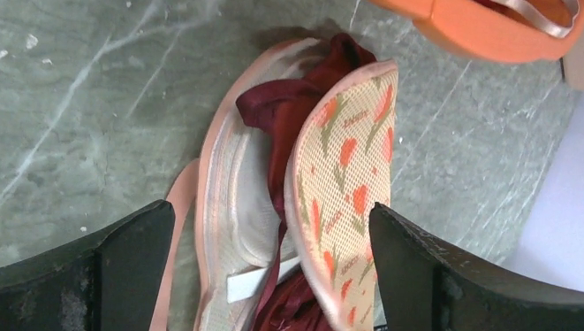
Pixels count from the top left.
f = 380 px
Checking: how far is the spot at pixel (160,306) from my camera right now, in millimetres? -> The depth is 264 millimetres.
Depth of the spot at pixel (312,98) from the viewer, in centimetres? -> The camera is 22.8 centimetres from the spot at pixel (312,98).
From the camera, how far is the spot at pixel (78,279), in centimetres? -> About 8.0 centimetres.
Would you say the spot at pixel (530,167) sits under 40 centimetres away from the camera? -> Nope.
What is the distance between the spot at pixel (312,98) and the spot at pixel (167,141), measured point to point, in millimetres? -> 91 millimetres or so.
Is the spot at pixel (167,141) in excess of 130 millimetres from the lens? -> Yep.
